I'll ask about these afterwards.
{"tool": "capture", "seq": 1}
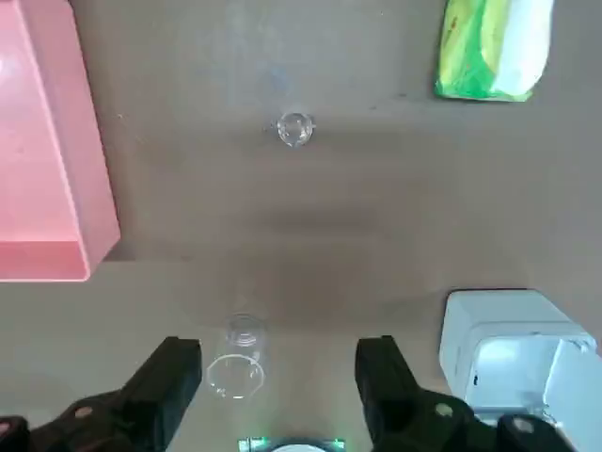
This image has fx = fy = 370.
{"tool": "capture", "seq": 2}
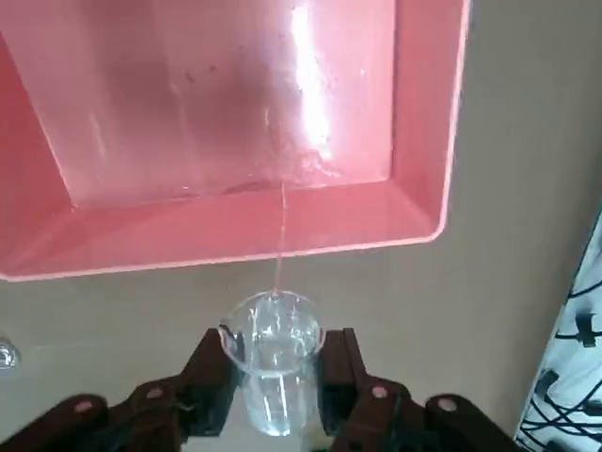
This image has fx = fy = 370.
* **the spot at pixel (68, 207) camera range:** 33.1 centimeters
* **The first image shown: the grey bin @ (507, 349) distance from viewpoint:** 52.7 centimeters
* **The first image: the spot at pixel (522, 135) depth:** 46.4 centimeters
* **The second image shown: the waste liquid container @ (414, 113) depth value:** 27.8 centimeters
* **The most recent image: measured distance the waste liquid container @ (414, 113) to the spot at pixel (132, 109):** 22.9 centimeters
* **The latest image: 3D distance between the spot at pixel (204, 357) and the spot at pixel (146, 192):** 25.4 centimeters
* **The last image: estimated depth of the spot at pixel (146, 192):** 33.6 centimeters
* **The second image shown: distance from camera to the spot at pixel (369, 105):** 31.4 centimeters
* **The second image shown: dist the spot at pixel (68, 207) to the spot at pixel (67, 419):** 29.8 centimeters
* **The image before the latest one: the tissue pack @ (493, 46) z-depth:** 36.4 centimeters
